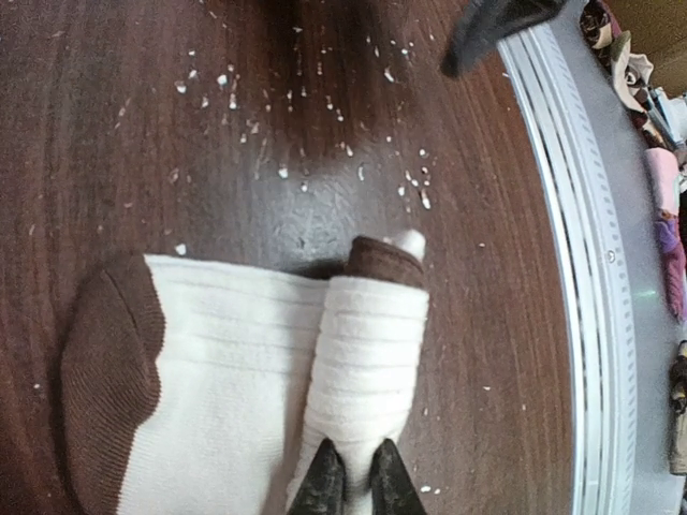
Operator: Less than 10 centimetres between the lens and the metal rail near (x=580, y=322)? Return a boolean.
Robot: false
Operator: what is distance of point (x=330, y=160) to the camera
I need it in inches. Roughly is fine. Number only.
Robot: 5
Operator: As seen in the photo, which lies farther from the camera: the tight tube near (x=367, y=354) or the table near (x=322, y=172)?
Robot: table
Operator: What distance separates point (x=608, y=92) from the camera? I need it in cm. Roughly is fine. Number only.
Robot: 36
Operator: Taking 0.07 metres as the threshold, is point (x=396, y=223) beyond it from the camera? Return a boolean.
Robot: true
